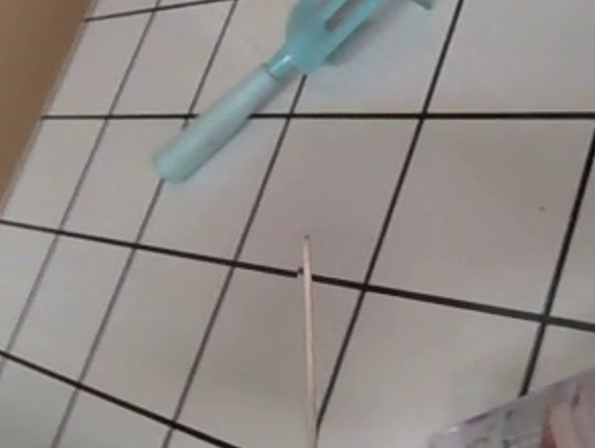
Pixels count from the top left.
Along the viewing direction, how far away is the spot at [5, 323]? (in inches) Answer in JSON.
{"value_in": 24.1}
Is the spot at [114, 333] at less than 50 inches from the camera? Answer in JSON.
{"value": true}
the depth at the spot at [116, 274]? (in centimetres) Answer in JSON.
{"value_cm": 54.9}
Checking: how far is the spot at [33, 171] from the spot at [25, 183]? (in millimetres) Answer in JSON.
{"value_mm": 13}
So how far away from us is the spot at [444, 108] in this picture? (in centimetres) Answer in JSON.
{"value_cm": 43.0}
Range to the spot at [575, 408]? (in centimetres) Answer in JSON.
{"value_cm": 25.5}
